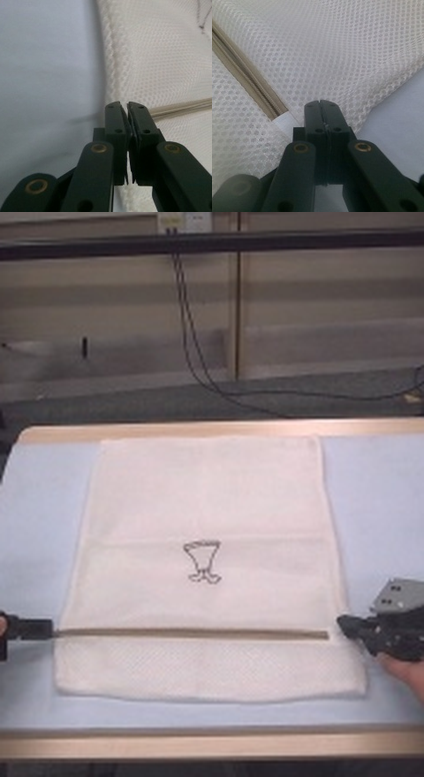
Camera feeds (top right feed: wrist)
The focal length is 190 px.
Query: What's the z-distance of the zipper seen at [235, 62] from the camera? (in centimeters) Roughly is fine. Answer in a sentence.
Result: In this image, the depth of the zipper seen at [235, 62] is roughly 12 cm.
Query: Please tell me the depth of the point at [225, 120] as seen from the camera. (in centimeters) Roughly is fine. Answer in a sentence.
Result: Looking through the camera, the point at [225, 120] is about 9 cm away.
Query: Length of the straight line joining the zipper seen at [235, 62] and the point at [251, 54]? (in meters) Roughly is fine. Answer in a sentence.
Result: The zipper seen at [235, 62] and the point at [251, 54] sit about 0.01 m from each other.
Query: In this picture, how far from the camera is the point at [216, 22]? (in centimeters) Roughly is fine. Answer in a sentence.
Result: Seen from the camera, the point at [216, 22] lies at a depth of 15 cm.
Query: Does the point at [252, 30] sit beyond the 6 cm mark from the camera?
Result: Yes
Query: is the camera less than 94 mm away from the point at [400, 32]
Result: No
